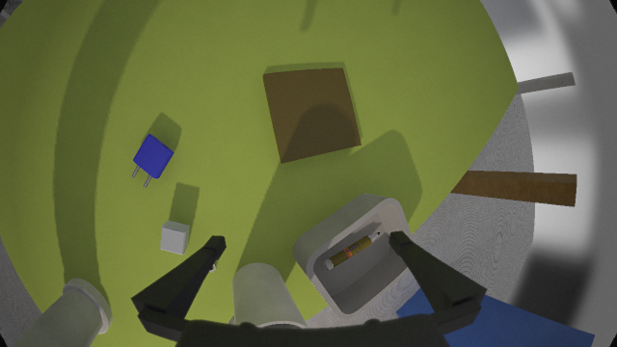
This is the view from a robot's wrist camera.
<question>I need to line up with the block at column 174, row 237. How far sideways?</question>
<answer>13.6 cm left</answer>
<question>On the wrist camera, does the arm need to shift up or down to be pointed dead at the charger?</question>
<answer>up</answer>
<question>What's the lateral misalignment of the bin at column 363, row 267 relative to the jaws?</question>
<answer>8.5 cm right</answer>
